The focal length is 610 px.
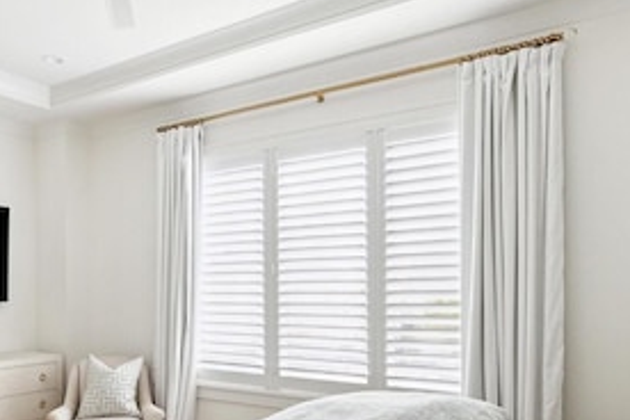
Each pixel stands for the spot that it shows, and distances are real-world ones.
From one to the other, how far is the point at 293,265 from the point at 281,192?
0.50 meters

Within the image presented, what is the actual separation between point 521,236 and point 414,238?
0.59m

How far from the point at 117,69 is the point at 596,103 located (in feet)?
9.29

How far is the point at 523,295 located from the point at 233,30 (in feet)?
7.11

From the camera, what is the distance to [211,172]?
4.48 meters

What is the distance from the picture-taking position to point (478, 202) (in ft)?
11.4

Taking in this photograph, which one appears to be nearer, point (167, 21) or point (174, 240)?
point (167, 21)

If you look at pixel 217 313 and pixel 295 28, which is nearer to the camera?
pixel 295 28

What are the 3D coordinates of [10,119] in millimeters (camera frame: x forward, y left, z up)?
(4687, 2459, 741)

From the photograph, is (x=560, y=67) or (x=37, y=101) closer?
(x=560, y=67)

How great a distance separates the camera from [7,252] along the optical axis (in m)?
4.49

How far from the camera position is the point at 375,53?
3983 millimetres

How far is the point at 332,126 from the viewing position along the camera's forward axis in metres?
4.09

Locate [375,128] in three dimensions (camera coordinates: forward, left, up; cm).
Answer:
(396, -31, 46)

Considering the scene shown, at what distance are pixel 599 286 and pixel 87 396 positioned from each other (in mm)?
3035

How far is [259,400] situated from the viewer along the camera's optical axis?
405 centimetres

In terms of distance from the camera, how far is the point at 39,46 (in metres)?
3.77

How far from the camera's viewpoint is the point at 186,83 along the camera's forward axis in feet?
13.9

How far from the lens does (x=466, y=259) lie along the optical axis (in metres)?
3.52

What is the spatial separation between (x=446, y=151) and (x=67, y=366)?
3167mm

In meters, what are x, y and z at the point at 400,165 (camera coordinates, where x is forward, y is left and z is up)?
(3.86, -0.45, 0.23)
